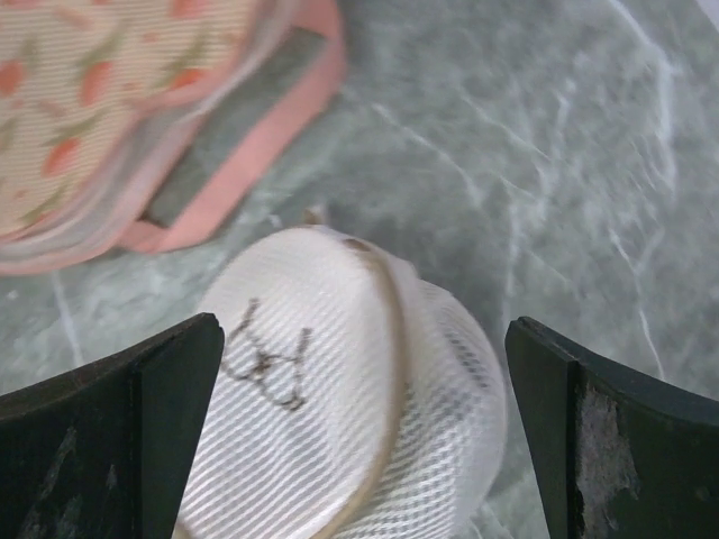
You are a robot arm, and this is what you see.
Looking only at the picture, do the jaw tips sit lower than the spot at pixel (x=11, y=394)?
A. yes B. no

B.

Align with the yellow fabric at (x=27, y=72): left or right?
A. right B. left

B.

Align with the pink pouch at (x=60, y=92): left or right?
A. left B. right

A.

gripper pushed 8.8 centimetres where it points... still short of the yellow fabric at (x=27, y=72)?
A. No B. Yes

B.

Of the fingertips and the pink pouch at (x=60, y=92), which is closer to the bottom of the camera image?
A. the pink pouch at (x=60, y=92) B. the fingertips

B.

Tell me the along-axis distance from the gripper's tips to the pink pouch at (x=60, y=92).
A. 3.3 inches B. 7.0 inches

B.

